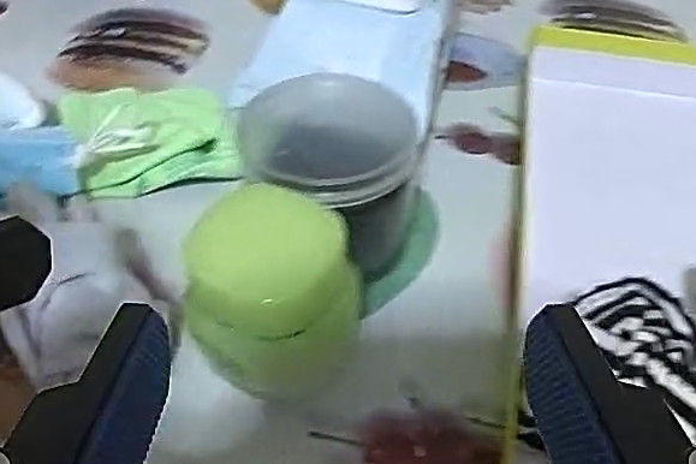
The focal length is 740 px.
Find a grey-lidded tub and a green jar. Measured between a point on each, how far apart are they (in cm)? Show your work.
Grey-lidded tub: at (334, 158), depth ≈ 26.6 cm
Green jar: at (274, 302), depth ≈ 21.4 cm
Offset in the image plane ≈ 4.4 cm
Depth offset = 26.6 - 21.4 = 5.2 cm
Straight-line distance = sqrt(offset in the image plane^2 + depth offset^2) = sqrt(4.4^2 + 5.2^2) = 6.8 cm
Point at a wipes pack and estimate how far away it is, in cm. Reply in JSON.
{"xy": [358, 25], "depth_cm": 33.8}
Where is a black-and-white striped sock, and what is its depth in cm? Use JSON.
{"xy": [647, 350], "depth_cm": 22.0}
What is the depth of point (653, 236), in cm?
30.8
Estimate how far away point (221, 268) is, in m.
0.223
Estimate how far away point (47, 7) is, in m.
0.488
